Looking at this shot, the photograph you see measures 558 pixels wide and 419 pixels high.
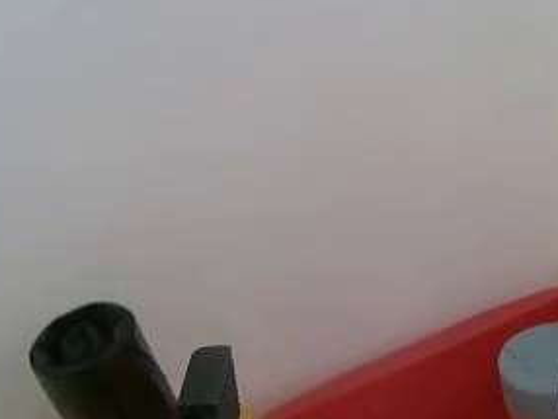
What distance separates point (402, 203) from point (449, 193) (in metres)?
0.026

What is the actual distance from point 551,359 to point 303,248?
12.5 centimetres

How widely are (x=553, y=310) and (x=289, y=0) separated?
205 millimetres

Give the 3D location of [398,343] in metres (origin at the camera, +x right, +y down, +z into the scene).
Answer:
(0.063, 0.071, 0.398)

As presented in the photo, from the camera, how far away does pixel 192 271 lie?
353 mm

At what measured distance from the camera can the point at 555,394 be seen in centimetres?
30.5

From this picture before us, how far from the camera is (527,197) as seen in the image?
0.398 m

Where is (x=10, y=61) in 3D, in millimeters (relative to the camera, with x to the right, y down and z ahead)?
(-99, -54, 309)

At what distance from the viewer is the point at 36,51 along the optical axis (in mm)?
311

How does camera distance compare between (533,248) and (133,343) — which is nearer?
(133,343)

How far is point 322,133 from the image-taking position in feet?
1.163

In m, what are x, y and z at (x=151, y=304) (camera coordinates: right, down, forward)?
(-0.057, 0.043, 0.351)

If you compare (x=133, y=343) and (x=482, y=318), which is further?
(x=482, y=318)

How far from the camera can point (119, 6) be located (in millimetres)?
316

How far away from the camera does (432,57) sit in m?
0.360

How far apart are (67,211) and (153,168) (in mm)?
39

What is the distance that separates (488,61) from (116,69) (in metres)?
0.171

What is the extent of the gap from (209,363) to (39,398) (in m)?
0.219

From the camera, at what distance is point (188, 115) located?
335mm

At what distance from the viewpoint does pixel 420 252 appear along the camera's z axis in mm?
387

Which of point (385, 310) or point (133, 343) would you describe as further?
point (385, 310)
